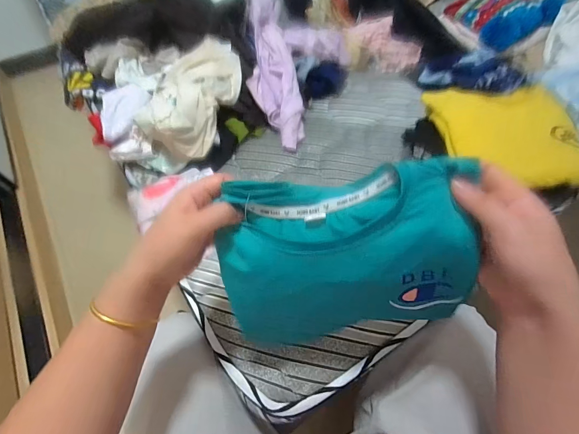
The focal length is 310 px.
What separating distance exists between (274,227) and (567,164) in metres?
0.54

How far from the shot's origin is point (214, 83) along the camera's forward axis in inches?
24.65

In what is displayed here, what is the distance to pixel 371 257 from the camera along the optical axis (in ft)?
0.96

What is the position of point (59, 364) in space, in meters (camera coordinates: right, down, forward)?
(-0.208, 0.133, 0.280)

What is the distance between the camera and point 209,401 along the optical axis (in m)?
0.43

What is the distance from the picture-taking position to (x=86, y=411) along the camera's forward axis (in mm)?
279

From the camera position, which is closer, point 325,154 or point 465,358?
point 465,358

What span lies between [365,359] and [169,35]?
28.61 inches

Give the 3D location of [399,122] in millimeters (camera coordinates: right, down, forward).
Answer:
(240, -206, 673)

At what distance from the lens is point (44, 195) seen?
1.39m

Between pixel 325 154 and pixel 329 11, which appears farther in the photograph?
pixel 329 11

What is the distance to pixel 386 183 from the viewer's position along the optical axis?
28.3 centimetres

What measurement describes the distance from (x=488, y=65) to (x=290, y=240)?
754 mm

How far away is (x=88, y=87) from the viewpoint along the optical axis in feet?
2.42

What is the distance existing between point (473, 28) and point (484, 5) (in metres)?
0.06

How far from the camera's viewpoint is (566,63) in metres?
0.71

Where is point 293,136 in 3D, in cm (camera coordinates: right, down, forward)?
(0.8, -16.0, 61.6)

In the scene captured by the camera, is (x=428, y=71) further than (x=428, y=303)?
Yes

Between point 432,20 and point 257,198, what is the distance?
842 millimetres

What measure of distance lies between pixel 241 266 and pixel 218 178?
9.8 centimetres

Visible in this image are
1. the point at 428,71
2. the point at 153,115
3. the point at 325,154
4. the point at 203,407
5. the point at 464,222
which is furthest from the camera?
the point at 428,71

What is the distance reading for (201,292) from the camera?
503 mm

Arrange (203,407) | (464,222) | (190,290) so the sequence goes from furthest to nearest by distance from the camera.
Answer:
(190,290) > (203,407) > (464,222)
